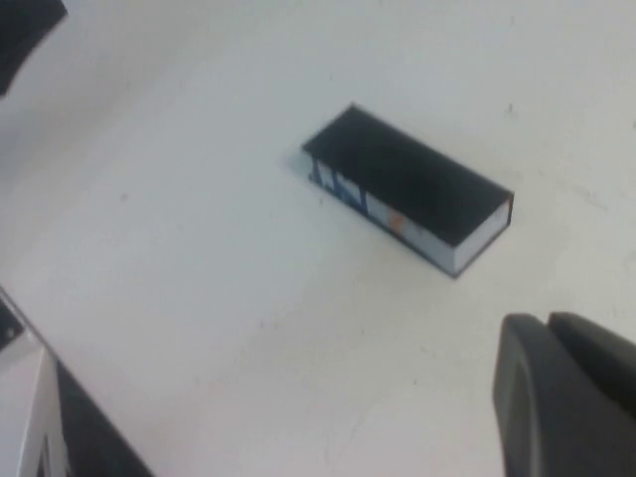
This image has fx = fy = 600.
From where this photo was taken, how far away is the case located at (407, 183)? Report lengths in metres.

0.45 metres

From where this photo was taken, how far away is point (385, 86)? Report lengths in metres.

0.54 metres

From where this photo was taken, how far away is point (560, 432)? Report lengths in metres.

0.08 metres

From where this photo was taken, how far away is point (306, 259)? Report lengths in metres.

0.46 metres

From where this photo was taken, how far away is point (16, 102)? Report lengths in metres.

0.64 metres

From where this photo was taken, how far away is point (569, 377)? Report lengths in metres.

0.09 metres

